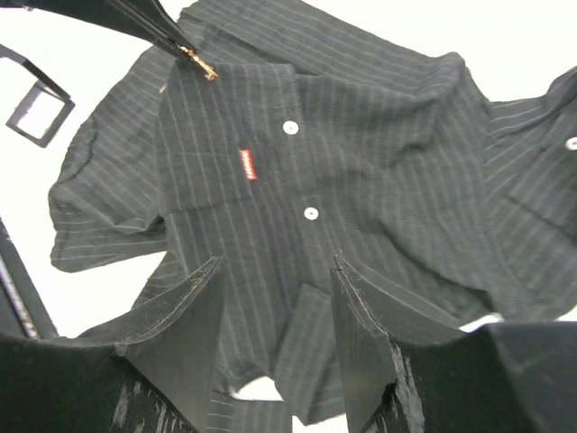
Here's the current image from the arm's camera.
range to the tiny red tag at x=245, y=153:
300 mm
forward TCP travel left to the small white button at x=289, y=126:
196 mm
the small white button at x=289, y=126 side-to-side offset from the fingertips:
6 mm right
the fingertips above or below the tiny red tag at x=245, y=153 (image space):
below
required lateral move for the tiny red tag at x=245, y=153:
left
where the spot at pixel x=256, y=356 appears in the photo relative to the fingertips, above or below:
below
